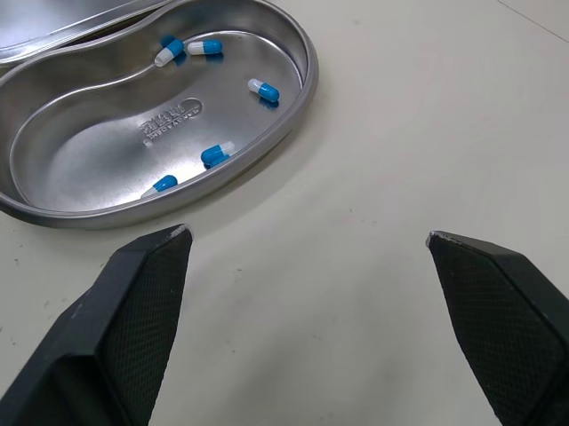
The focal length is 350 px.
The distance between the camera and the spot at pixel [308, 145] comes out to 19 centimetres.
Of the two, the spot at pixel [508, 334] and the spot at pixel [271, 238], the one nearest the camera is the spot at pixel [508, 334].
In camera coordinates, the spot at pixel [95, 141] has a depth of 19 centimetres.
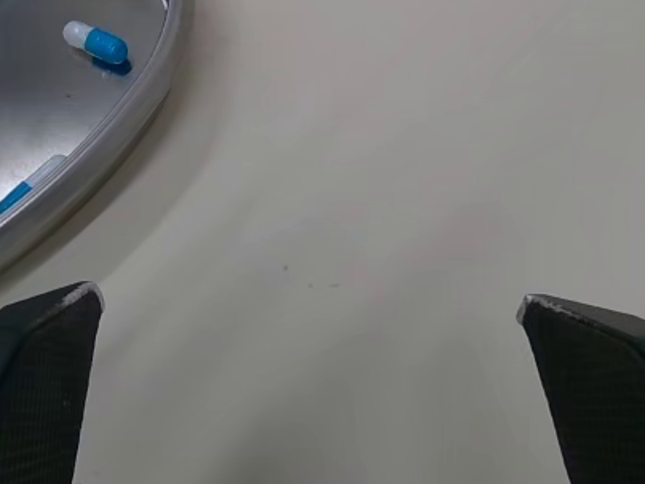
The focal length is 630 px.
The distance between the camera and the spot at pixel [170, 56] comes out to 15 centimetres.
Of the two, the spot at pixel [243, 321] and the spot at pixel [561, 438], the one nearest the camera is the spot at pixel [561, 438].
In camera coordinates, the spot at pixel [75, 355] has a depth of 9 centimetres.
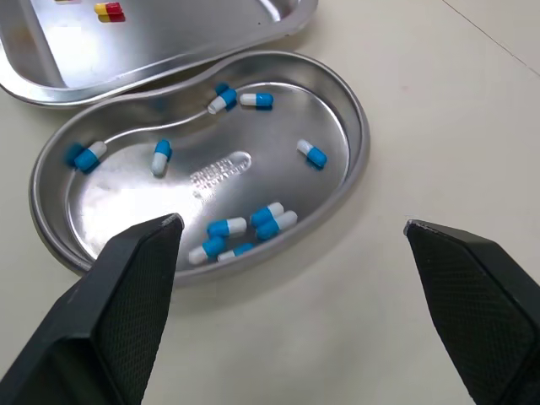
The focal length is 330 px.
The distance between the camera and the spot at pixel [285, 14] comes out to 25 centimetres.
Of the two, the spot at pixel [285, 169] and the spot at pixel [116, 238], the one nearest the camera is the spot at pixel [116, 238].
In camera coordinates, the spot at pixel [467, 259] has a depth of 7 centimetres.
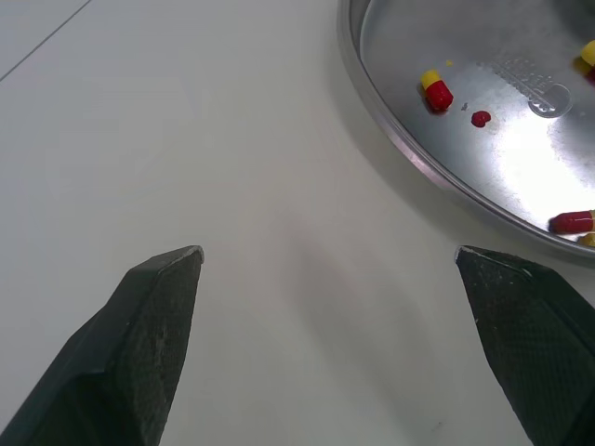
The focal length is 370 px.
The distance between the camera and the spot at pixel [380, 48] comes out to 17 centimetres.
Of the two, the spot at pixel [461, 165] and the spot at pixel [526, 236], the one nearest the camera is the spot at pixel [526, 236].
In camera coordinates, the spot at pixel [472, 282] has a depth of 9 centimetres.
